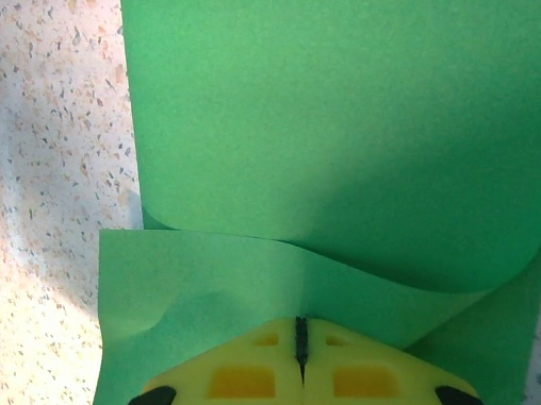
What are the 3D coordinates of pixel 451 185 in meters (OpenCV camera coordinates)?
(0.030, -0.003, 0.068)

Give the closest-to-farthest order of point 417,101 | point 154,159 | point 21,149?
point 417,101, point 154,159, point 21,149

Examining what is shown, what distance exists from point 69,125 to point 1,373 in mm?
168

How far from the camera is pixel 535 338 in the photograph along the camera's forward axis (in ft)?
0.217

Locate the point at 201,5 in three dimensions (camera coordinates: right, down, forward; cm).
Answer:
(-1.5, -4.3, 9.1)

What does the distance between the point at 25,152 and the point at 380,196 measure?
0.449 ft

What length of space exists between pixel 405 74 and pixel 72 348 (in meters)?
0.164

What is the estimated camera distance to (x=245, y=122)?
9.1 cm

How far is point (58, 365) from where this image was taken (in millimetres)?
184

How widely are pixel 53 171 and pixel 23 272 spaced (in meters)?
0.061

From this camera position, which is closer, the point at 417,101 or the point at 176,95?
the point at 417,101

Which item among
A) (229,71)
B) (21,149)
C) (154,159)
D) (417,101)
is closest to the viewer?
(417,101)

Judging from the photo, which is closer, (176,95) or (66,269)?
(176,95)

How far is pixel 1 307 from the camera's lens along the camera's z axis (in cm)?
20.8

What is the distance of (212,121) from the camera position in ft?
0.317

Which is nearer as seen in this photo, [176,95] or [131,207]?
[176,95]

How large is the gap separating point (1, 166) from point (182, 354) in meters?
0.112

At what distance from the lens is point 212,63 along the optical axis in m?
0.093

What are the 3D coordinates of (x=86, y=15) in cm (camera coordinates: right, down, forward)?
(-5.1, -5.2, 11.6)

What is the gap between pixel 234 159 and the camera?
9.5 centimetres

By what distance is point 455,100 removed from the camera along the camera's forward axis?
0.064m

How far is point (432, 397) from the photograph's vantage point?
60 mm

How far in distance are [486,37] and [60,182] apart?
137 mm
